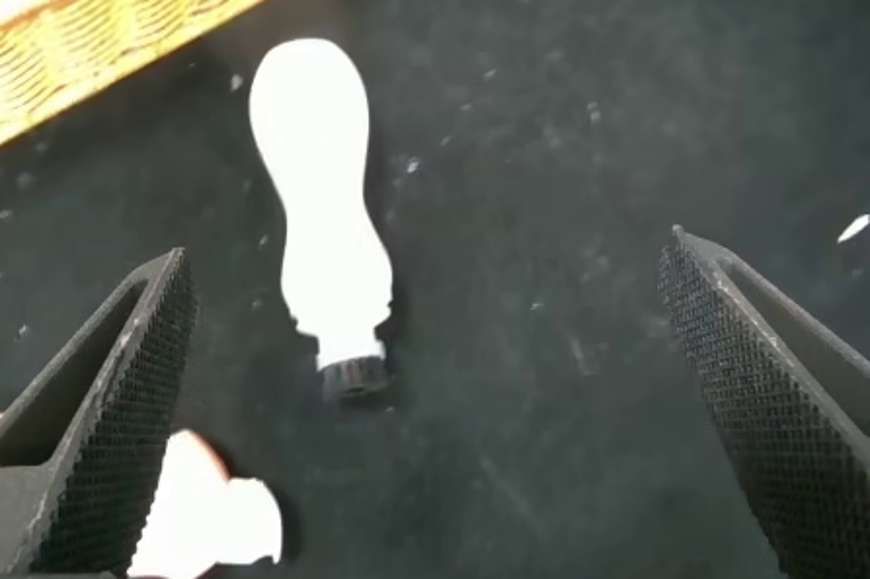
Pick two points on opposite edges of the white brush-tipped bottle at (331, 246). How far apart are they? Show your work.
Physical span ≈ 14.7 cm
Opposite edges: (297, 39), (356, 391)
Span in pixels = sqrt((356 - 297)^2 + (391 - 39)^2) = 357 px
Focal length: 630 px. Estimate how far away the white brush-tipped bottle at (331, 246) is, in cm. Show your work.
Distance from the camera = focal length * physical span / span in pixels = 630 * 14.7 / 357 = 25.9 cm
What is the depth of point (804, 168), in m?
0.326
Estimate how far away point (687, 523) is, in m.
0.262
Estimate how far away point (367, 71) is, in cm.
30.4
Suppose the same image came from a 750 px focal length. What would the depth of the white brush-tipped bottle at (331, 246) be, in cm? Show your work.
Distance from the camera = focal length * physical span / span in pixels = 750 * 14.7 / 357 = 30.9 cm
